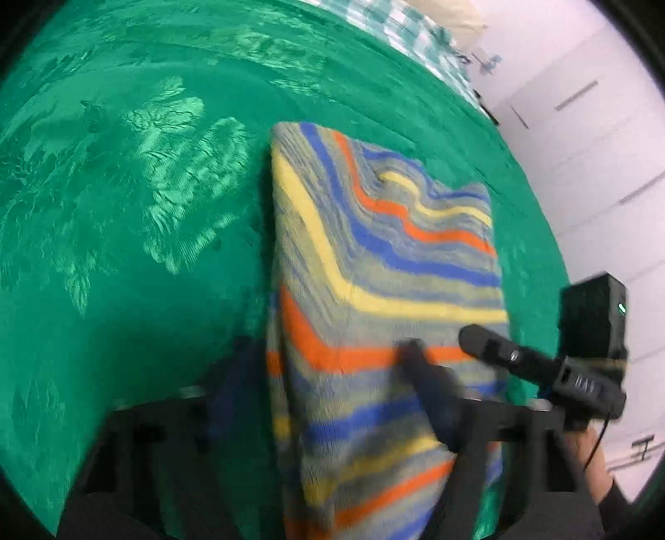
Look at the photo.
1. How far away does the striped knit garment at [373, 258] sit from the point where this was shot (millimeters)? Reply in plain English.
125 mm or so.
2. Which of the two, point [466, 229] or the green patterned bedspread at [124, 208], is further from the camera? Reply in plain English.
Point [466, 229], I'd say.
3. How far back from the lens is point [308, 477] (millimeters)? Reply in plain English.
Approximately 75 mm.
